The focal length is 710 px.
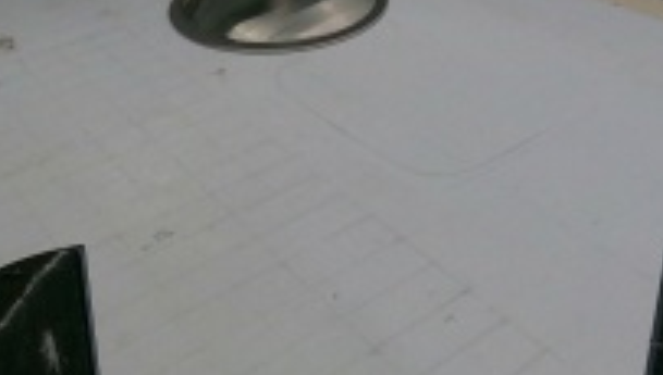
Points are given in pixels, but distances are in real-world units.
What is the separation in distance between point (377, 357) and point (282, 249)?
0.224 feet

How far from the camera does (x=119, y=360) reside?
0.250 meters

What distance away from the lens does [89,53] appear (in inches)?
17.48

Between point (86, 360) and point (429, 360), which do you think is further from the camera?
point (429, 360)

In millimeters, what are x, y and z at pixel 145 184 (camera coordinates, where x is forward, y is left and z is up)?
(335, 89, 1)

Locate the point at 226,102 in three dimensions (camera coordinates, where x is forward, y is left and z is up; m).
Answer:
(0.394, 0.058, 0.046)

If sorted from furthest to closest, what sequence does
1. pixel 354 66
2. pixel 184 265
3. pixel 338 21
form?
pixel 338 21
pixel 354 66
pixel 184 265

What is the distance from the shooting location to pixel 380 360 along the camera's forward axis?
0.816 ft

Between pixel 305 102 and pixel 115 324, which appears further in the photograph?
pixel 305 102

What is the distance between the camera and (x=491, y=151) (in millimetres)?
350

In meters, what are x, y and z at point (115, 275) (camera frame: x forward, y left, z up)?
(0.285, 0.088, -0.036)

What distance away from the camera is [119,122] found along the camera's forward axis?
0.380 metres

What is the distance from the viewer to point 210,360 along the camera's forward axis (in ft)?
0.818

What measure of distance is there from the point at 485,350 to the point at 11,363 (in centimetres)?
20.3

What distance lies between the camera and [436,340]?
0.839 ft

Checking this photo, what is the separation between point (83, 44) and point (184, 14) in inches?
2.71

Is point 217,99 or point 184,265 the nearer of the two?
point 184,265

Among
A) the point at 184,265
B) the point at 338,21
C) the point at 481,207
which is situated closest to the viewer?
the point at 184,265

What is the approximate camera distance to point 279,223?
0.310m

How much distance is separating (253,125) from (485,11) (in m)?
0.193

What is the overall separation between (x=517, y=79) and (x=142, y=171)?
0.210 metres

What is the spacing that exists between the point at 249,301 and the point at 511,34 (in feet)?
0.867

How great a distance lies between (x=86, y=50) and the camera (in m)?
0.449
